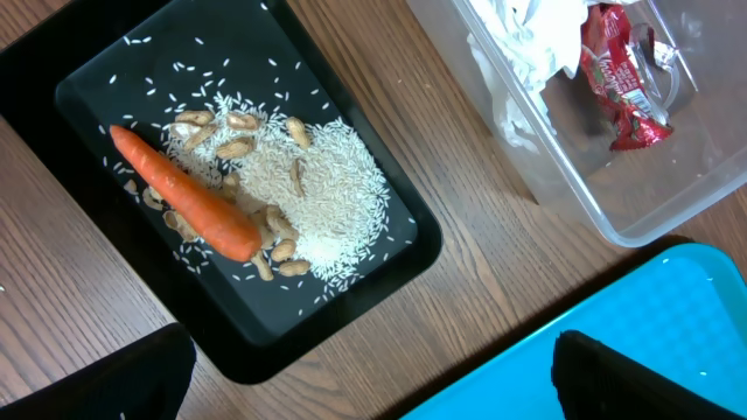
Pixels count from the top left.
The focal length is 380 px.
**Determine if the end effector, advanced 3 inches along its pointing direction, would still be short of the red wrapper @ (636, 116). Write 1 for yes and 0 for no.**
1

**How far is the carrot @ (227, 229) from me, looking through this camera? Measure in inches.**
10.3 inches

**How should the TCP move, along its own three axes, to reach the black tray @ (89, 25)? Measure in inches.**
Left 7.5 inches, up 2.9 inches, forward 8.2 inches

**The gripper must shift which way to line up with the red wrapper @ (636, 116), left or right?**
Right

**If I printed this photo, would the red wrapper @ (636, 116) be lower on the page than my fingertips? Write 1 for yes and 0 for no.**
0

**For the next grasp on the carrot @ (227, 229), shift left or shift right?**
Left

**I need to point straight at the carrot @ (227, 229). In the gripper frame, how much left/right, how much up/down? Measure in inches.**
Left 4.0 inches, down 2.1 inches

